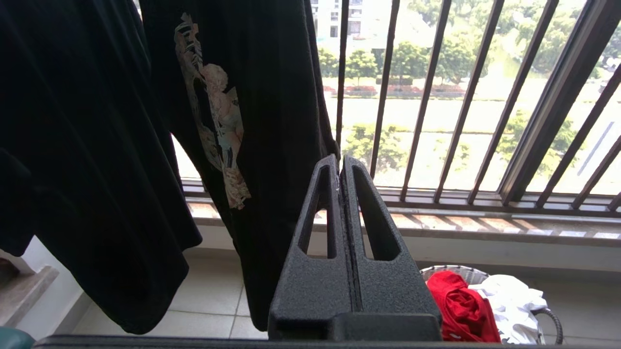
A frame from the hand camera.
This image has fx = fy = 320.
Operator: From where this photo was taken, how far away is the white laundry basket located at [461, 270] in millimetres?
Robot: Approx. 948mm.
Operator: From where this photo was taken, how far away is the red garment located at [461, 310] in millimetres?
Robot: Approx. 751mm.
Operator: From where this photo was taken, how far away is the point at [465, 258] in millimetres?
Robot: Approx. 1218mm.
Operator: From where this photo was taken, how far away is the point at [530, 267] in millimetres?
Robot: Approx. 1225mm.
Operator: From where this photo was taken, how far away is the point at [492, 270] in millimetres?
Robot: Approx. 1252mm.
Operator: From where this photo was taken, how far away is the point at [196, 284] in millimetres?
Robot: Approx. 1285mm.
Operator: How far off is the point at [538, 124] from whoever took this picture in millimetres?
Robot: Approx. 997mm.
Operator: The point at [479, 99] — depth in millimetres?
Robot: Approx. 960mm.
